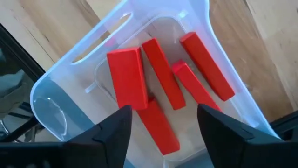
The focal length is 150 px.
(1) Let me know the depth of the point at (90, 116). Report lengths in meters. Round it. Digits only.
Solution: 0.20
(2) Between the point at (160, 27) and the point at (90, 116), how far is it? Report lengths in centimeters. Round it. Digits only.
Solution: 15
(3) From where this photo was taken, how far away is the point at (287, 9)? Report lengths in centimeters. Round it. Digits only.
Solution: 15
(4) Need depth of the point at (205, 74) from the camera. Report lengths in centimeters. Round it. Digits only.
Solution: 16
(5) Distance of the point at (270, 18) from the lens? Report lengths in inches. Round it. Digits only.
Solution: 6
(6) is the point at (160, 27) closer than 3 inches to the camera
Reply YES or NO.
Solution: NO.
